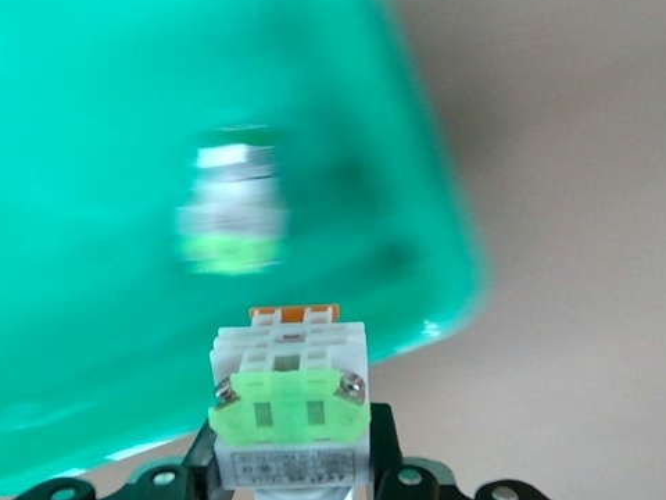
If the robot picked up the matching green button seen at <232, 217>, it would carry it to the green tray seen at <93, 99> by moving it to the left in the frame.
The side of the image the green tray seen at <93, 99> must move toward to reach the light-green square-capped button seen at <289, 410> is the right.
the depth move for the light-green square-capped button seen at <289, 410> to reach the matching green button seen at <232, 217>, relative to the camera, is farther
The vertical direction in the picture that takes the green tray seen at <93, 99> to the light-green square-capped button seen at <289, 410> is down.
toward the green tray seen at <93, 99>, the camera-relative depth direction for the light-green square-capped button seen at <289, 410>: farther
